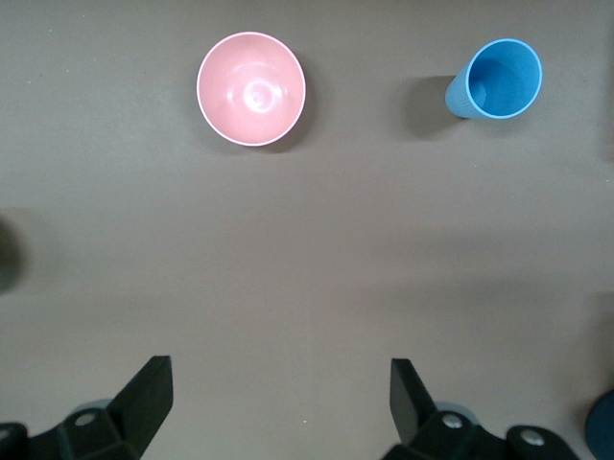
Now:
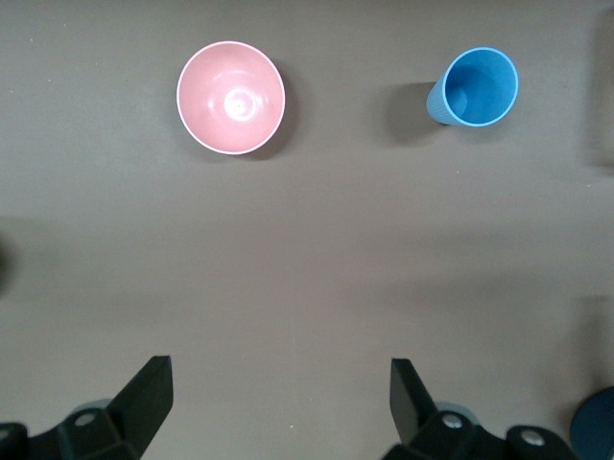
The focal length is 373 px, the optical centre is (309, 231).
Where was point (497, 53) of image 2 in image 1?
[521, 44]
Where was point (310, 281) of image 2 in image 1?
[326, 275]
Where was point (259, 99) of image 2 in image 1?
[278, 91]
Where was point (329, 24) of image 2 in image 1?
[349, 17]
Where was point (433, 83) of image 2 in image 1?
[452, 77]
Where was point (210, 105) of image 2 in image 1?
[229, 97]
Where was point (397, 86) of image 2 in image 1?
[416, 80]
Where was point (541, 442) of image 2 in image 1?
on the gripper
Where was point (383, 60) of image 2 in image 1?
[402, 54]
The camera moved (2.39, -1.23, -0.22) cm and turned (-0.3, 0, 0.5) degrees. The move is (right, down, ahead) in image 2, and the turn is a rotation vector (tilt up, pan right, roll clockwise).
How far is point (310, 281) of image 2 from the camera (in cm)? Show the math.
Same point in image 1: (326, 275)
Lens distortion: small
Without the rotation = (326, 275) rotated by (0.3, 0, -0.5) degrees = (326, 273)
Shift in x = 326 - 310 = 16 px
Pixels from centre = 326 - 309 = 17 px
Depth = (focal length * move right - pixels from centre * move ahead) / shift = (373 * 2.39 - 17 * (-0.22)) / 16 = (891.47 - (-3.74)) / 16 = 895.21 / 16 = 56.0 cm
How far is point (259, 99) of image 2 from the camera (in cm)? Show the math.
Same point in image 1: (278, 91)
Lens distortion: small
Without the rotation = (278, 91) rotated by (0.3, 0, -0.5) degrees = (277, 89)
Shift in x = 277 - 259 = 18 px
Pixels from centre = 277 - 309 = -32 px
Depth = (focal length * move right - pixels from centre * move ahead) / shift = (373 * 2.39 - (-32) * (-0.22)) / 18 = (891.47 - 7.04) / 18 = 884.43 / 18 = 49.1 cm
